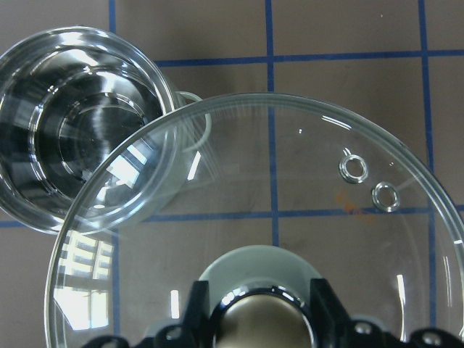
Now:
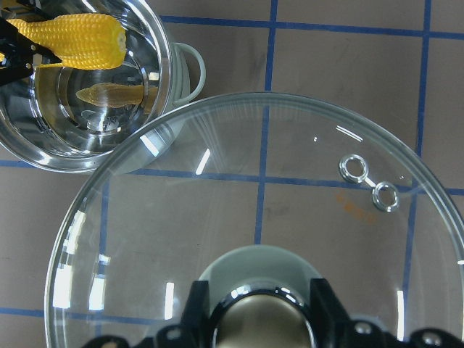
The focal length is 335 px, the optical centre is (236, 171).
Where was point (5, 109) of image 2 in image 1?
[9, 179]
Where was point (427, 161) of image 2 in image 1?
[441, 180]
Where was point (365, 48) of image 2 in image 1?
[365, 73]
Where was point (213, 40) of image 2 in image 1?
[212, 80]
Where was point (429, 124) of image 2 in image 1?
[439, 142]
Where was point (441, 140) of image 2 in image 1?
[452, 157]
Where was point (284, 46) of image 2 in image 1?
[284, 79]
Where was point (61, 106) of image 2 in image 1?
[64, 163]
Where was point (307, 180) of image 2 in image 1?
[322, 213]
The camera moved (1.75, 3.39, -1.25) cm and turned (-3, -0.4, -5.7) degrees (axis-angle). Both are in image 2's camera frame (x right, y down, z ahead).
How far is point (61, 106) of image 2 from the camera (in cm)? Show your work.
Same point in image 1: (64, 163)
Lens distortion: small
Corrected for the turn = (64, 163) rotated by (3, 0.4, 5.7) degrees = (69, 129)
Parallax in y = 129 − 106 = 23 px
Pixels from centre = 129 − 171 = -42 px
Depth = (focal length × move down − pixels from centre × move ahead) / parallax = (335 × 3.39 − (-42) × (-1.25)) / 23 = (1135.65 − 52.5) / 23 = 1083.15 / 23 = 47.1 cm
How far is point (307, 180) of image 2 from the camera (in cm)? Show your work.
Same point in image 1: (322, 213)
Lens distortion: small
Corrected for the turn = (322, 213) rotated by (3, 0.4, 5.7) degrees = (320, 204)
Parallax in y = 204 − 180 = 24 px
Pixels from centre = 204 − 171 = 33 px
Depth = (focal length × move down − pixels from centre × move ahead) / parallax = (335 × 3.39 − 33 × (-1.25)) / 24 = (1135.65 − (-41.25)) / 24 = 1176.9 / 24 = 49.0 cm
